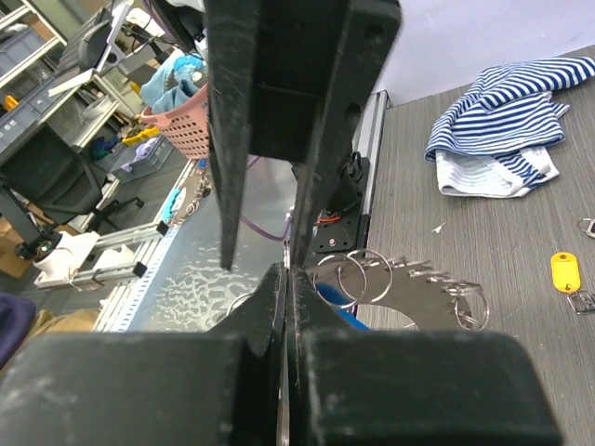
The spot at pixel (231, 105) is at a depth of 15.8 centimeters.
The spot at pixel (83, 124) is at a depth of 394.7 centimeters.
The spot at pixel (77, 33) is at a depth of 77.2 centimeters.
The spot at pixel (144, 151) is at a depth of 350.4 centimeters.
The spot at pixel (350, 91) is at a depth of 16.0 centimeters.
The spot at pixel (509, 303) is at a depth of 38.4 centimeters.
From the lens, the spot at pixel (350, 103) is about 16.2 centimeters away.
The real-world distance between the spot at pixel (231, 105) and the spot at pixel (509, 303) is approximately 36.6 centimeters.
